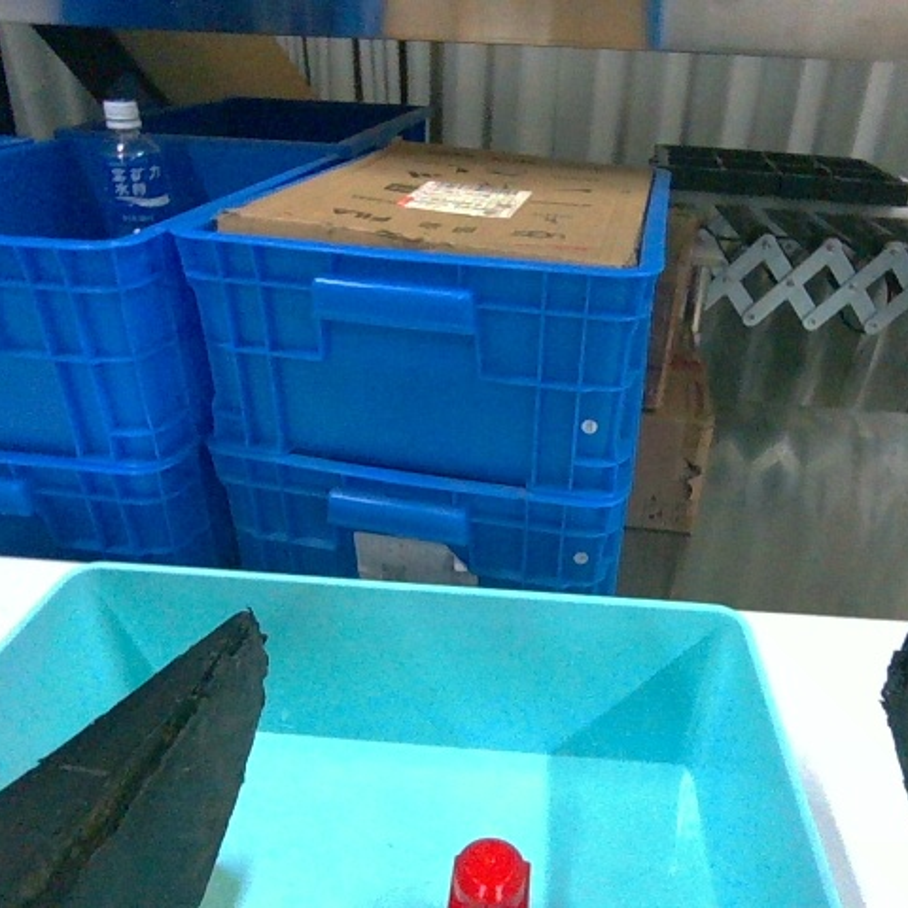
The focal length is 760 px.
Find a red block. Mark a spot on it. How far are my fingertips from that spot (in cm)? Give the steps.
Where the fingertips would meet: at (573, 643), depth ≈ 10.1 cm
Red block: at (490, 880), depth ≈ 28.9 cm
Ahead = object depth − fingertip depth = 28.9 − 10.1 = 18.8 cm
Right of the fingertips ≈ -1.5 cm
Down from the fingertips ≈ 13.4 cm
Total distance = √(ahead² + right² + down²) = √(18.8² + (-1.5)² + 13.4²) = 23.1 cm
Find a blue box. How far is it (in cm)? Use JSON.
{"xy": [647, 627], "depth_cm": 35.4}
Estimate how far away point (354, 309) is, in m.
0.477
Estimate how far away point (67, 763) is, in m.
0.072
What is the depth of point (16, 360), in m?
0.509
